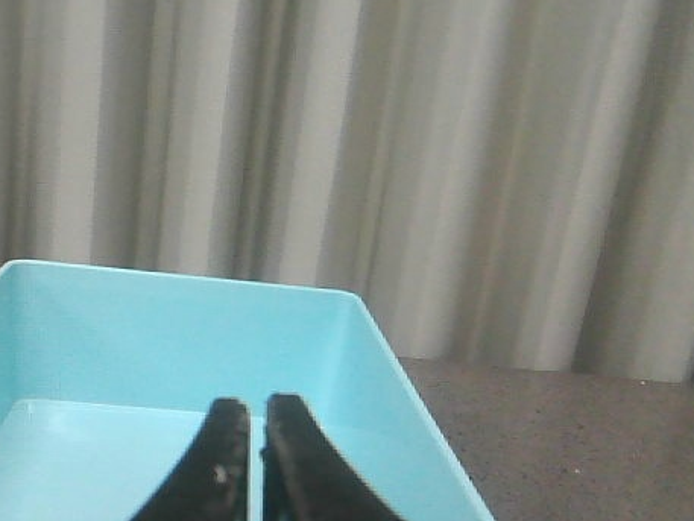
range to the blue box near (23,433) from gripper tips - 39.6 cm.
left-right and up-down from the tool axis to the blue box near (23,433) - 14.3 cm left, 19.1 cm down.
